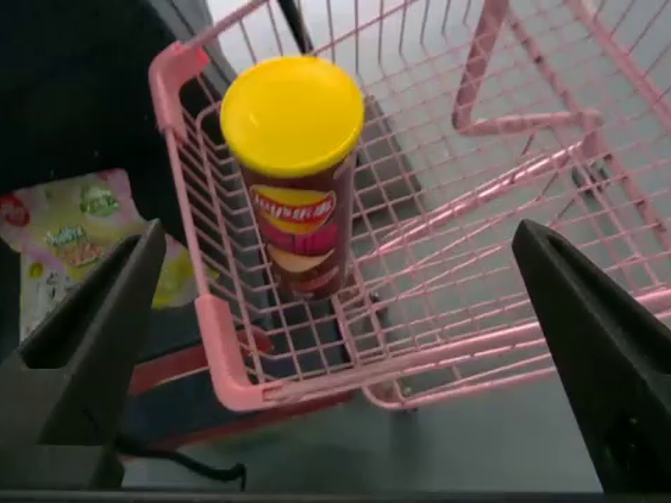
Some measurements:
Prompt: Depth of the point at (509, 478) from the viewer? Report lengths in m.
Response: 0.878 m

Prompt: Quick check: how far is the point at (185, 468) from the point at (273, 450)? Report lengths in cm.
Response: 19.9 cm

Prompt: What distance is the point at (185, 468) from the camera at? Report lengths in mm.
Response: 977 mm

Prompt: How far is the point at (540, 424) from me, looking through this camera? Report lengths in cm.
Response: 89.9 cm

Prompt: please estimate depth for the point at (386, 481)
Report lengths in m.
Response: 0.921 m

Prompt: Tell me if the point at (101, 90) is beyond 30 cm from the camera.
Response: Yes

